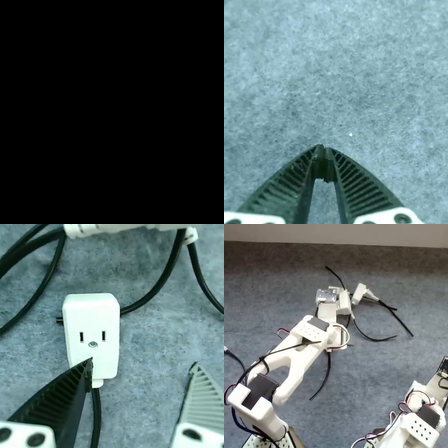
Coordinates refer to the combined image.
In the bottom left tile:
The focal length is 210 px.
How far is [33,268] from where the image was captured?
0.393 feet

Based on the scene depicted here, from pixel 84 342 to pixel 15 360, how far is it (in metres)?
0.05

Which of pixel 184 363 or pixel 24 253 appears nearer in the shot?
pixel 24 253

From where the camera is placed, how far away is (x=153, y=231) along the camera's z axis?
4.95 inches

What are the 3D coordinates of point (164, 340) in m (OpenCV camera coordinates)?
(0.034, 0.003, 0.141)

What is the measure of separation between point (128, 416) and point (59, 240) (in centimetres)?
12.1

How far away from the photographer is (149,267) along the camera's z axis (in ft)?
0.42

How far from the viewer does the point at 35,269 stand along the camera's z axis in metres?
0.12

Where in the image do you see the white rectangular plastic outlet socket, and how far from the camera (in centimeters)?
(91, 333), 11.6 centimeters

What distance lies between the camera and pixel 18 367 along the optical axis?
0.13 meters

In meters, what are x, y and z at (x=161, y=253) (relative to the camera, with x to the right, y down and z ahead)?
(0.030, -0.050, 0.129)

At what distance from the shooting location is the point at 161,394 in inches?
5.89

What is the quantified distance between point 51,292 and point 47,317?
0.049 feet

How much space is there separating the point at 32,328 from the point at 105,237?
69 millimetres

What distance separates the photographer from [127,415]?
14.9 centimetres

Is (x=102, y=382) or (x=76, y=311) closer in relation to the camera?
(x=76, y=311)

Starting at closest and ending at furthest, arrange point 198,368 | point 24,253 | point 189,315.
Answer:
point 24,253 < point 198,368 < point 189,315

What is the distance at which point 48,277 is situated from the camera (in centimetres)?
11.8
